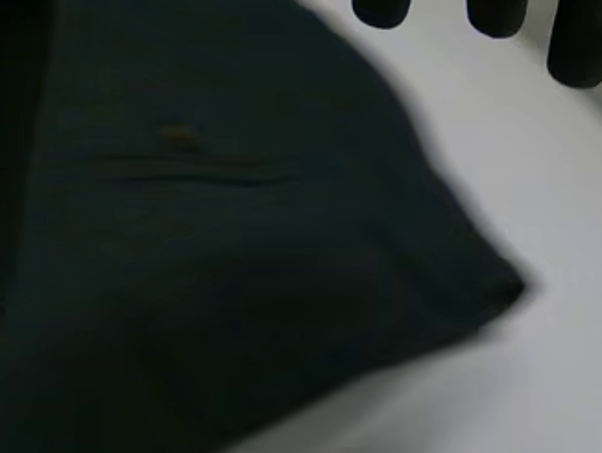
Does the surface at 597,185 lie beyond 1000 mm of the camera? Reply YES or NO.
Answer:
NO.
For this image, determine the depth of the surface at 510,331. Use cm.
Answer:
40.9 cm.
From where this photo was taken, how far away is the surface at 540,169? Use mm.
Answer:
552 mm.
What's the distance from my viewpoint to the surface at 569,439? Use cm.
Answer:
37.0 cm.
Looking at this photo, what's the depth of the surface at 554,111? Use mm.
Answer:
629 mm.
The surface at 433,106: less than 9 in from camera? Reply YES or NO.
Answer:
NO.
